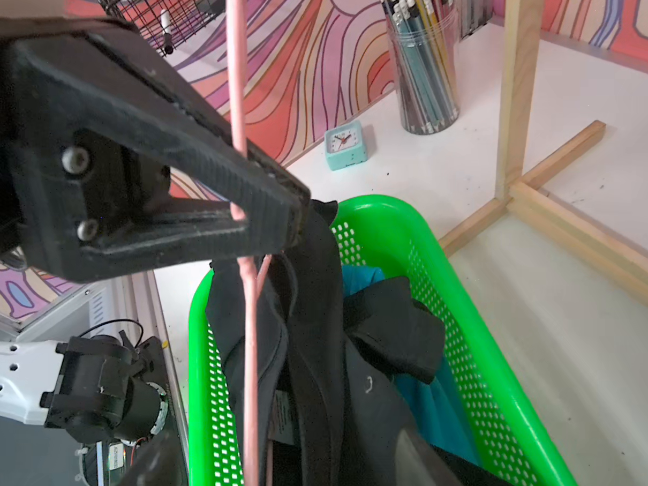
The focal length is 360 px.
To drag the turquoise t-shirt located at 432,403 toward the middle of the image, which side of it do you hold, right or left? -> left
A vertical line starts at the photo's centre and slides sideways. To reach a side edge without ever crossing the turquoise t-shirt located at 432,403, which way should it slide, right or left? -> left
